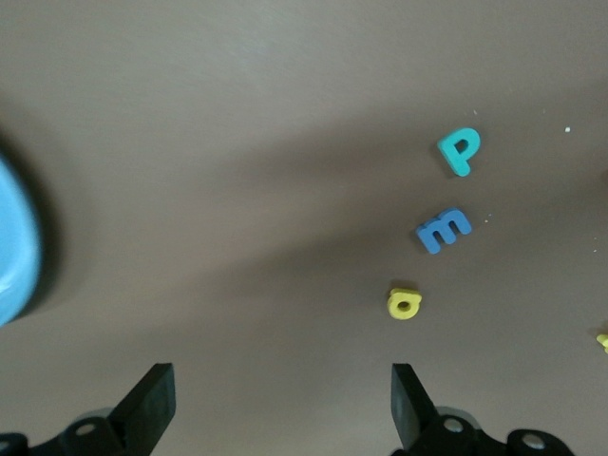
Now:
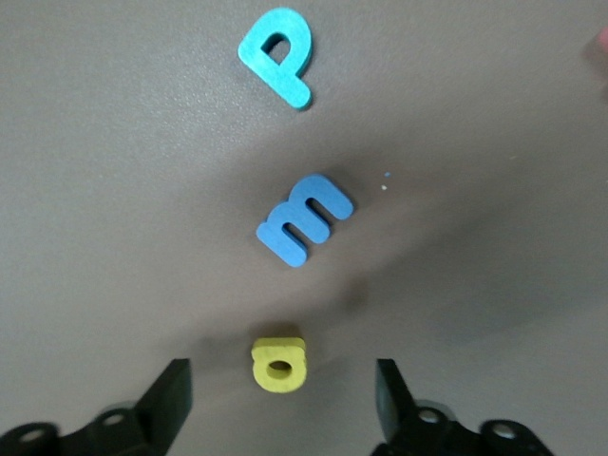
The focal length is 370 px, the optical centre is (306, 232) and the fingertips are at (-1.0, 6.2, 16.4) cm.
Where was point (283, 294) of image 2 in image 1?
[418, 266]
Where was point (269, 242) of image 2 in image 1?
[423, 239]
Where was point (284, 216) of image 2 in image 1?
[436, 227]
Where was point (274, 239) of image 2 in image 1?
[426, 238]
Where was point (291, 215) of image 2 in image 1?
[439, 227]
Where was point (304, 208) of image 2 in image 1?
[447, 225]
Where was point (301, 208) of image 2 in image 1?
[445, 225]
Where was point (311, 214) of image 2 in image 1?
[449, 228]
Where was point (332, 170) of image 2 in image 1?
[466, 208]
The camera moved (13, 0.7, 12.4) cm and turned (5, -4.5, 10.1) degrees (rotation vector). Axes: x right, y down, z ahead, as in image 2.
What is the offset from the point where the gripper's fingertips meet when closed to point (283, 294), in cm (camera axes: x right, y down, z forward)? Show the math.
In image 1: (418, 266)
Lens distortion: small
With the camera's turn undone = (418, 266) rotated by (-5, 4.5, -10.1) degrees = (459, 276)
Disparity in x = 459 − 283 = 176 px
Pixels from centre = 459 − 306 = 153 px
Depth = (focal length × move right − pixels from centre × move ahead) / disparity = (370 × 13 − 153 × 12.4) / 176 = (4810 − 1897.2) / 176 = 2912.8 / 176 = 16.6 cm
Right of the camera = (x − centre x) × depth / focal length = (283 − 306) × 16.6 / 370 = -1.0 cm
Down from the camera = (y − centre y) × depth / focal length = (294 − 232) × 16.6 / 370 = 2.8 cm
From the fingertips = (right, down, depth) − fingertips = (-1.0, 2.8, 16.6) − (-1.0, 6.2, 16.4) = (0.0, -3.4, 0.2) cm
Would closing now pinch that exact spot? no
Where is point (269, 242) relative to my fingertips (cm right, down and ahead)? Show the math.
In image 1: (423, 239)
Lens distortion: small
With the camera's turn undone = (423, 239) rotated by (-5, 4.5, -10.1) degrees = (458, 248)
Disparity in x = 458 − 269 = 189 px
Pixels from centre = 458 − 306 = 152 px
Depth = (focal length × move right − pixels from centre × move ahead) / disparity = (370 × 13 − 152 × 12.4) / 189 = (4810 − 1884.8) / 189 = 2925.2 / 189 = 15.5 cm
Right of the camera = (x − centre x) × depth / focal length = (269 − 306) × 15.5 / 370 = -1.6 cm
Down from the camera = (y − centre y) × depth / focal length = (242 − 232) × 15.5 / 370 = 0.4 cm
From the fingertips = (right, down, depth) − fingertips = (-1.6, 0.4, 15.5) − (-1.0, 6.2, 16.4) = (-0.6, -5.8, -0.9) cm
Would closing now pinch that exact spot? no
